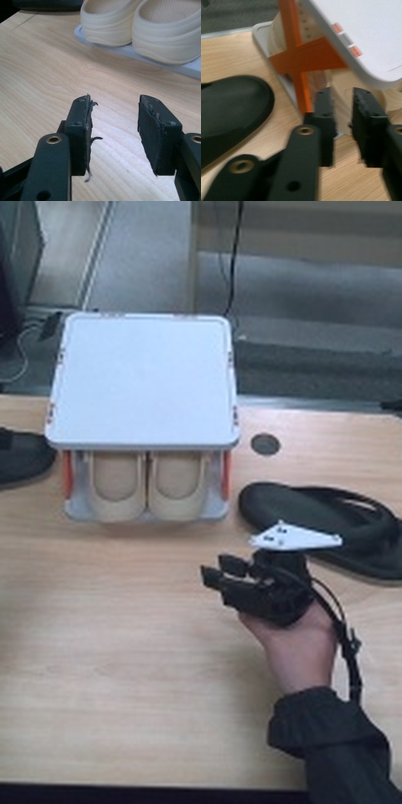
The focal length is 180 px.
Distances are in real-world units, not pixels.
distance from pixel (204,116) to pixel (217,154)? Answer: 5 centimeters
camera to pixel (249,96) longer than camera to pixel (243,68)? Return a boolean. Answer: false
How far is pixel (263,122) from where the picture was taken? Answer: 28 centimeters
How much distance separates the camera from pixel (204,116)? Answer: 24 centimeters
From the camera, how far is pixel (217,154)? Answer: 23 centimeters
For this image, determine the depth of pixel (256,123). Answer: 25 centimeters
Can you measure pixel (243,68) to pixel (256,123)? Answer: 11 centimeters
